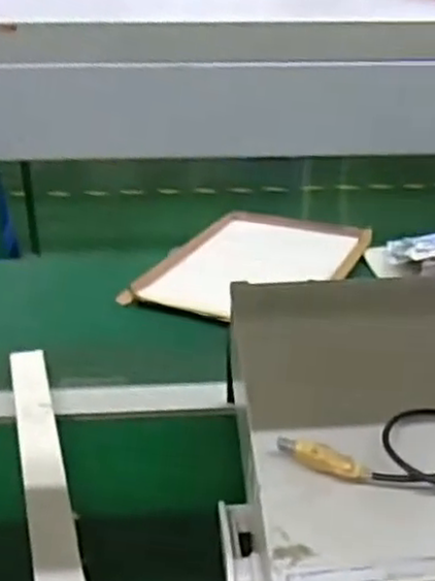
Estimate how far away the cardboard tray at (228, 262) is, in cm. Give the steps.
Edge pixels: (122, 304), (343, 226)
True size ≈ 37.7 cm
Apparent size = √((343 − 122)² + (304 − 226)²) = 234 px
Focal length ≈ 750 px
Distance from the camera = focal length × true size ÷ apparent size = 750 × 37.7 ÷ 234 = 120.8 cm
